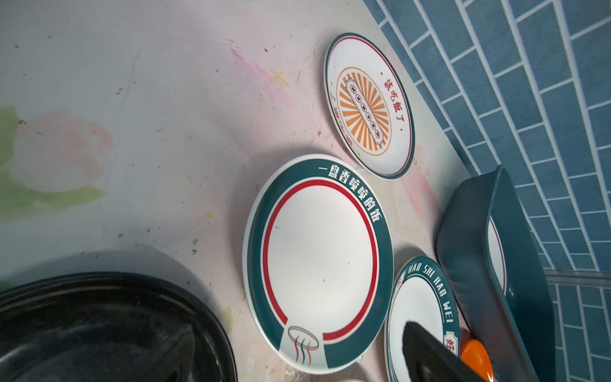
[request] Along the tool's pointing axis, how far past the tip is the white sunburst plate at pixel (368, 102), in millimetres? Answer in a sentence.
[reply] Ignoring sideways offset, the white sunburst plate at pixel (368, 102) is ahead of the fingertips along the approach axis by 261 millimetres.
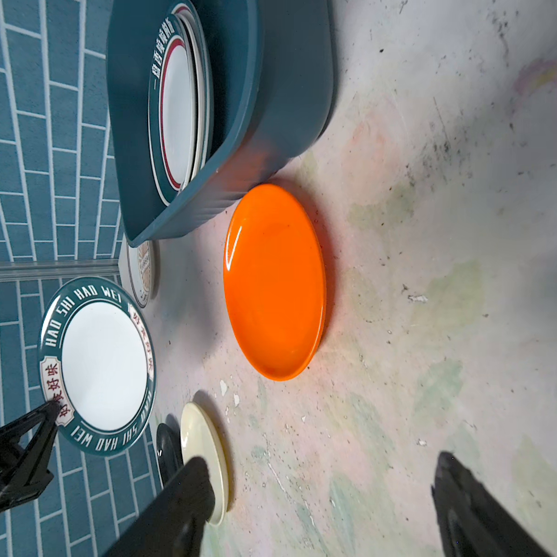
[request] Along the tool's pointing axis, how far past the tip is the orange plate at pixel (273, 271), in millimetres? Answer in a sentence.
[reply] Ignoring sideways offset, the orange plate at pixel (273, 271) is ahead of the fingertips along the approach axis by 192 millimetres.
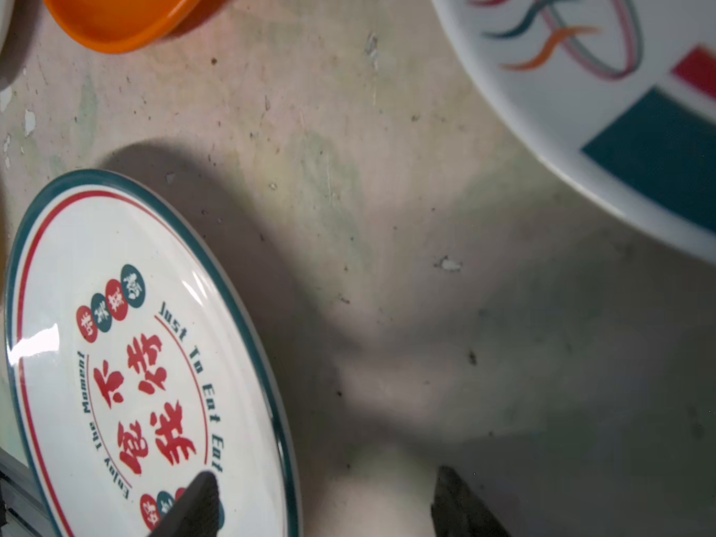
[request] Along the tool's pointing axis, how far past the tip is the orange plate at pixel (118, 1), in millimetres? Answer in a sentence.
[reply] Ignoring sideways offset, the orange plate at pixel (118, 1) is ahead of the fingertips along the approach axis by 93 millimetres.
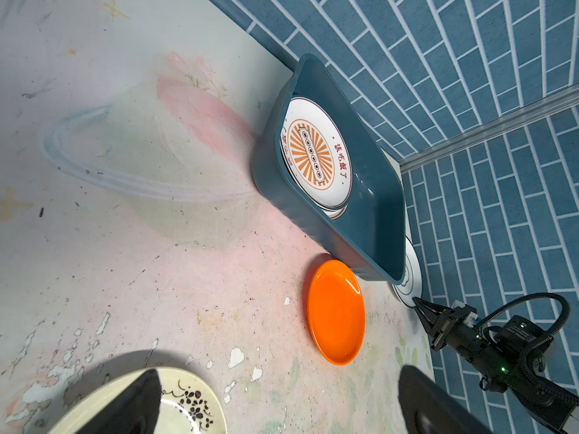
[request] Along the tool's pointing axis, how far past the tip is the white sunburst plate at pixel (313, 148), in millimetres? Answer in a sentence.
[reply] Ignoring sideways offset, the white sunburst plate at pixel (313, 148) is ahead of the fingertips along the approach axis by 357 millimetres.
